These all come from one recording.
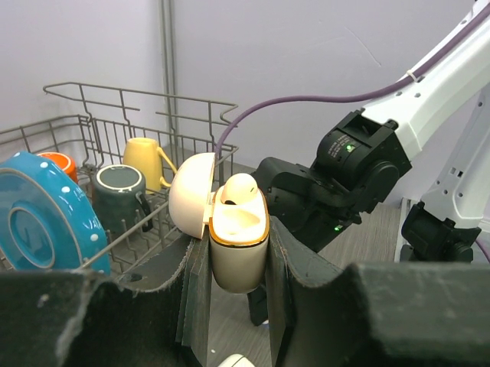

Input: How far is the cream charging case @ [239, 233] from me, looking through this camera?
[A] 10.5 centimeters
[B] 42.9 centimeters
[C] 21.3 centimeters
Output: A
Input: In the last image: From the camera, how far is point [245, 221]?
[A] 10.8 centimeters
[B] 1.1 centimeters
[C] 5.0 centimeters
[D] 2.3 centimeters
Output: A
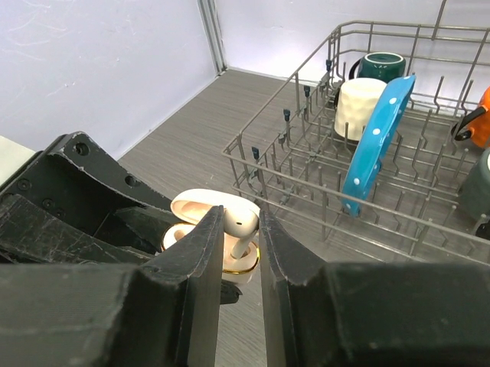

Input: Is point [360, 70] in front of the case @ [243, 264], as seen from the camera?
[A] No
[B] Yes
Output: A
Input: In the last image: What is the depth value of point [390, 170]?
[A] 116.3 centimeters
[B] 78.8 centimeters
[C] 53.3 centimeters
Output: C
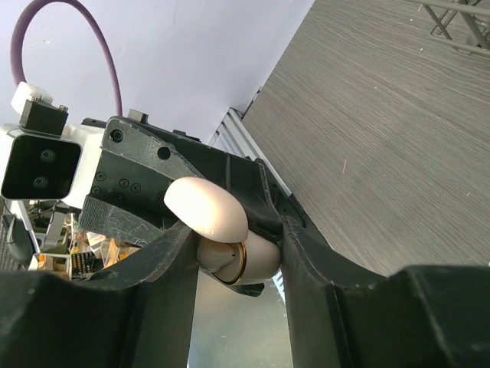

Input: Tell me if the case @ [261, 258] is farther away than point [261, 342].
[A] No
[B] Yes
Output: A
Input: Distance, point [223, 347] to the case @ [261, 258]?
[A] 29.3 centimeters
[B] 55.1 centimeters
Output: B
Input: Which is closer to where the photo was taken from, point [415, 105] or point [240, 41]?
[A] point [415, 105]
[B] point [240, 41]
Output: A
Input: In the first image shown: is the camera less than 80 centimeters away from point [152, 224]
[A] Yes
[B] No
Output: A
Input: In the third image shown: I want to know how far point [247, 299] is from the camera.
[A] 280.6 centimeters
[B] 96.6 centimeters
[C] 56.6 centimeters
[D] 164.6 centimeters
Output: C
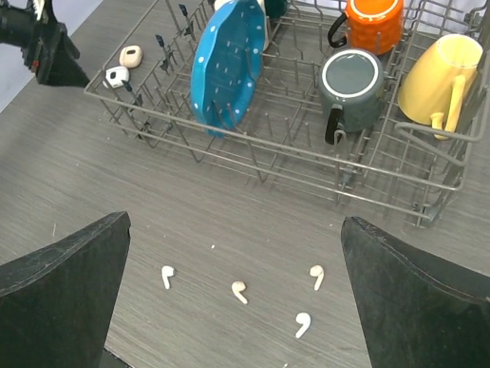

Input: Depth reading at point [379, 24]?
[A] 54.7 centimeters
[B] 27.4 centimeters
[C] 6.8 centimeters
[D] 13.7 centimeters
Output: A
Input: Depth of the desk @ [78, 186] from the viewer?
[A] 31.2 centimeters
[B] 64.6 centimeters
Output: B
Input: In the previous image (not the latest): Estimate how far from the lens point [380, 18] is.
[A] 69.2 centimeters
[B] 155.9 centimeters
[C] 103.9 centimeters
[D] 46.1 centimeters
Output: D
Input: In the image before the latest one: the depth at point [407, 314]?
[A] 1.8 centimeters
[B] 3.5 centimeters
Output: B
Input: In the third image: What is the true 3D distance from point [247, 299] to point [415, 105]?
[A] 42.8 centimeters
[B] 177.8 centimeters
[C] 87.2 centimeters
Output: A
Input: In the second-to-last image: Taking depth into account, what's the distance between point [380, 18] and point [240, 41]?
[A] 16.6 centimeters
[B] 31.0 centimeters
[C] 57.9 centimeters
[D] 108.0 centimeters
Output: B
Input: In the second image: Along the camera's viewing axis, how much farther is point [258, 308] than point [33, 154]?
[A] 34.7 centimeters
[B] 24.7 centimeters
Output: B
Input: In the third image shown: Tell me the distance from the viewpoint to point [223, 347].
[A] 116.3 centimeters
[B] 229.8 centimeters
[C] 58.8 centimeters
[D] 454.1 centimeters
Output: C
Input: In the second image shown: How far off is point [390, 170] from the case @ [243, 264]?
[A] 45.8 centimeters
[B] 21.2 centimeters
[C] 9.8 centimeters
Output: A
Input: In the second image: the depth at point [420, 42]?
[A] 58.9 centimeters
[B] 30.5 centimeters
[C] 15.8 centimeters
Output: A
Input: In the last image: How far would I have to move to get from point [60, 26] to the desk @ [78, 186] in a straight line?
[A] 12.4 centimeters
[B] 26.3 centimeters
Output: B
